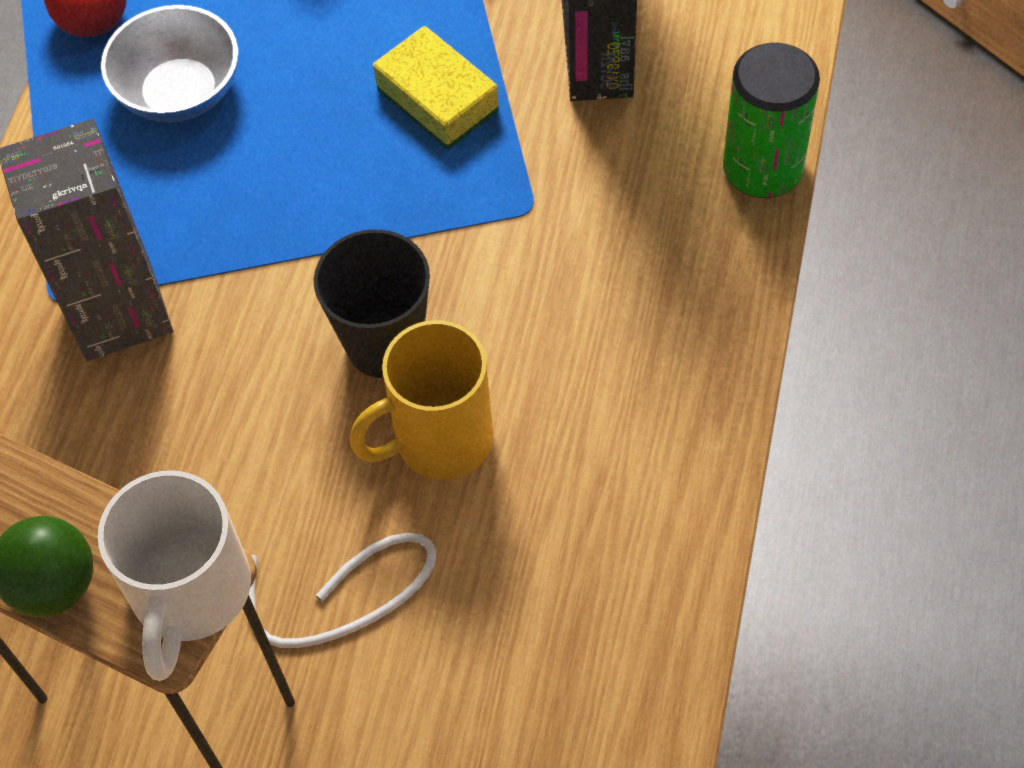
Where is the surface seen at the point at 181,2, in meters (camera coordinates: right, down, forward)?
(-0.291, -0.336, 1.568)

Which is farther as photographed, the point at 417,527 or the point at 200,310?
the point at 200,310

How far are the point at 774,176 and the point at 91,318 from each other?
544 mm

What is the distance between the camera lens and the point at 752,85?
1.350 m

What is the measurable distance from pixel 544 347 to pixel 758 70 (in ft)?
0.878

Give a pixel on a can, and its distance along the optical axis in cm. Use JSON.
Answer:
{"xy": [770, 119], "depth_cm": 135.2}

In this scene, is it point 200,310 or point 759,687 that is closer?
point 200,310

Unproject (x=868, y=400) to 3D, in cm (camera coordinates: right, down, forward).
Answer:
(45.7, 2.1, 228.4)

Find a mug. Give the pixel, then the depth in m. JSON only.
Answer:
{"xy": [433, 380], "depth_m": 1.342}

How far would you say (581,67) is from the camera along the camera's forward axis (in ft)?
4.799

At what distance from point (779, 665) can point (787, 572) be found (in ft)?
0.396

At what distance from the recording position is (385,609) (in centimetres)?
127.7

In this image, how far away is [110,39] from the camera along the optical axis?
1.495m

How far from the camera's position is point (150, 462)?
1.349m

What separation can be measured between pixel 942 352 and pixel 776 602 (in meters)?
0.420

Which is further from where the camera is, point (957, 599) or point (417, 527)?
point (957, 599)

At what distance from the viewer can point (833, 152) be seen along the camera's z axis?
2476mm

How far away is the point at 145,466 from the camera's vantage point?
53.07 inches

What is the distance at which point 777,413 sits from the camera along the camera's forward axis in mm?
2280
